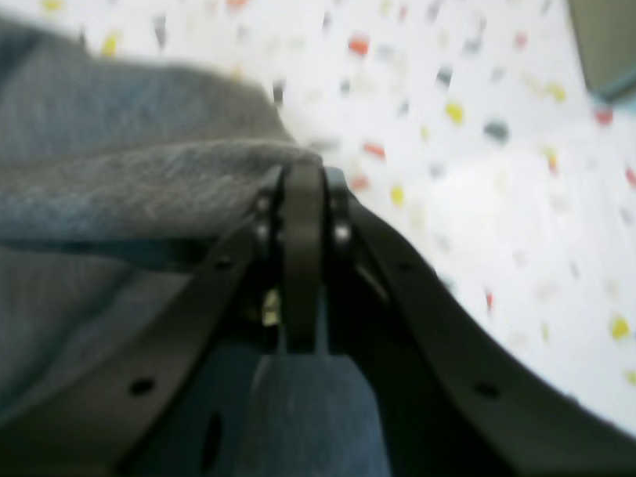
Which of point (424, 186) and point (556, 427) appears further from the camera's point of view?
point (424, 186)

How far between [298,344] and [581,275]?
0.574 ft

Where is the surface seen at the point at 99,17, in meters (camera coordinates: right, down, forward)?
(-0.109, -0.110, 0.211)

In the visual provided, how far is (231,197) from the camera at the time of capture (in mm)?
153

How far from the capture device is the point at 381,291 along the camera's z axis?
8.1 cm

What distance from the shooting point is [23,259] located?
0.17 m

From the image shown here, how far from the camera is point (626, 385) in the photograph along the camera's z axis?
0.20m

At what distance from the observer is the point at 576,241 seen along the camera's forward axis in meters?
0.21

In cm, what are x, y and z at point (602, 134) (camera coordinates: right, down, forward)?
(15.0, -5.5, 22.7)

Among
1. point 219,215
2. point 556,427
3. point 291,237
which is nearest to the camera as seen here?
point 556,427

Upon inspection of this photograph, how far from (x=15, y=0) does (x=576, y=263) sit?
306 millimetres

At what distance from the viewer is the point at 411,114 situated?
218 millimetres

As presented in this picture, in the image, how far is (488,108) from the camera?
22.4cm

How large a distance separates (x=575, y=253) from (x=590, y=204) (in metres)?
0.03

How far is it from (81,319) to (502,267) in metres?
0.19

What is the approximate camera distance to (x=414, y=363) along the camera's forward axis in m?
0.07

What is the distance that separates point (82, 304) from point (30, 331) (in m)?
0.02

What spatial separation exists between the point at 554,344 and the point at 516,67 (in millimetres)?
144

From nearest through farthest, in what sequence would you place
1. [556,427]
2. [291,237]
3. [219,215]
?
[556,427] → [291,237] → [219,215]

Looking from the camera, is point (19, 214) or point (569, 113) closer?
point (19, 214)

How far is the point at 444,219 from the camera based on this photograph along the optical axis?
0.21m

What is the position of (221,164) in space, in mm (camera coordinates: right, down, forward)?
(-35, -27, 154)

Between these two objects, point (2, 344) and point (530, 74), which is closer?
point (2, 344)
